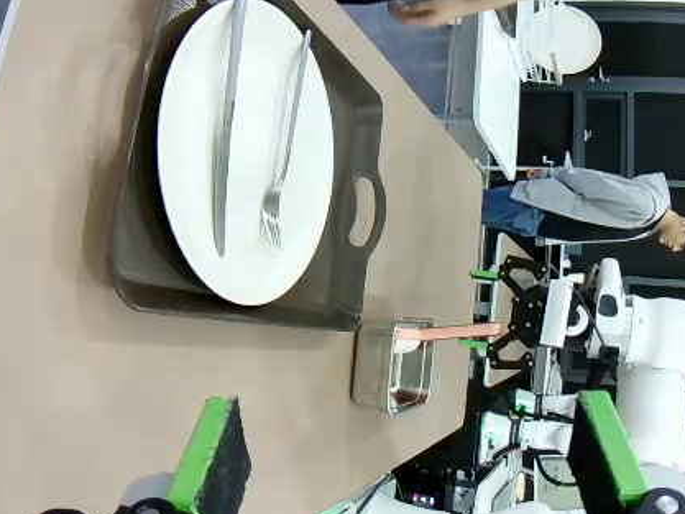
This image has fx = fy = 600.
How do the dishes at (191, 155) and the tray at (372, 192) compare, which is closer to the camera?

dishes

Of the point at (96, 330) and the point at (293, 32), is the latter farther from the camera? Answer yes or no.

yes

Range to the point at (475, 478) in cm? No need to be exact. Digits only.

219

